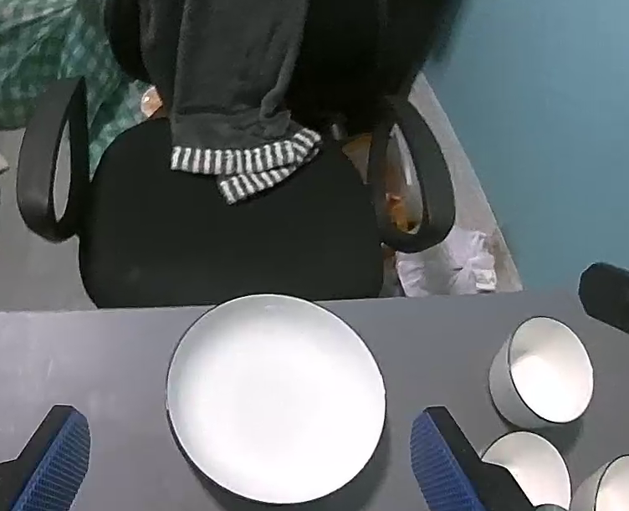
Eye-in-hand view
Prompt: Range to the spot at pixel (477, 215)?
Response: Roughly 108.6 cm

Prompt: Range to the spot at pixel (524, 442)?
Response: Roughly 41.5 cm

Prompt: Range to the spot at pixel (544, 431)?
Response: Roughly 47.7 cm

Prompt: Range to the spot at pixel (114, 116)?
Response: Roughly 140.3 cm

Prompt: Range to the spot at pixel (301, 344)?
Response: Roughly 43.8 cm

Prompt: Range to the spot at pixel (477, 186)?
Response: Roughly 108.4 cm

